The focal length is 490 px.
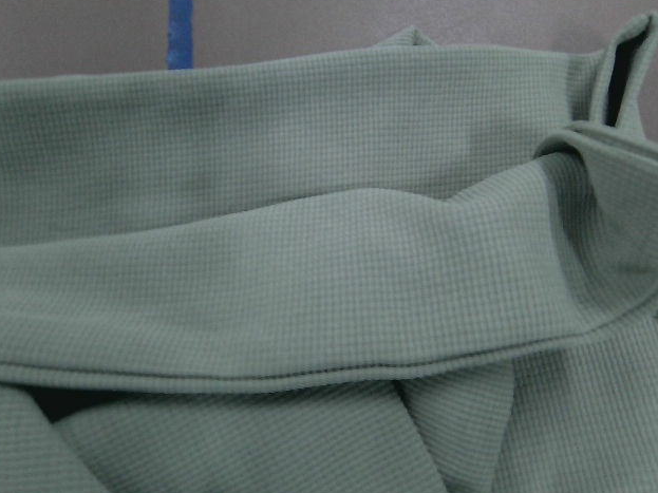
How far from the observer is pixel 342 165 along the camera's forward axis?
168mm

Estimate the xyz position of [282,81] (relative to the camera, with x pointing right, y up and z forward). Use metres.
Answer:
(-0.016, 0.057, 0.170)

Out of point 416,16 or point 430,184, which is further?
point 416,16

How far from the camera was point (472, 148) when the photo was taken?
0.172m

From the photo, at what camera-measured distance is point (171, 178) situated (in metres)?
0.166

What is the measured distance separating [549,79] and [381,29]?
69mm

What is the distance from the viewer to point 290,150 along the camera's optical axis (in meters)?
0.168

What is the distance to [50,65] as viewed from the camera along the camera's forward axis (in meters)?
0.191

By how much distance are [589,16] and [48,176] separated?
0.727ft

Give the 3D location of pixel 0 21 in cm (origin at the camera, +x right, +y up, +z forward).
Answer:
(-13.3, 9.1, 19.6)

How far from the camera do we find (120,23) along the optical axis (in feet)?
0.651

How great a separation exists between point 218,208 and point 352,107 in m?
0.059

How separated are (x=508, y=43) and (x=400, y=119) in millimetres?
67

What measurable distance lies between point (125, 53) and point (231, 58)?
0.139ft

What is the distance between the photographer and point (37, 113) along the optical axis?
164 mm

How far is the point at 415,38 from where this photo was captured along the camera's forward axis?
0.635 ft

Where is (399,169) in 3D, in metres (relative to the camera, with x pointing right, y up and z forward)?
(0.025, 0.027, 0.170)

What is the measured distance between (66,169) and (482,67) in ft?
0.494

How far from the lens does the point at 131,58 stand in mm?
193

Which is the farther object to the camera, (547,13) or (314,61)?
(547,13)
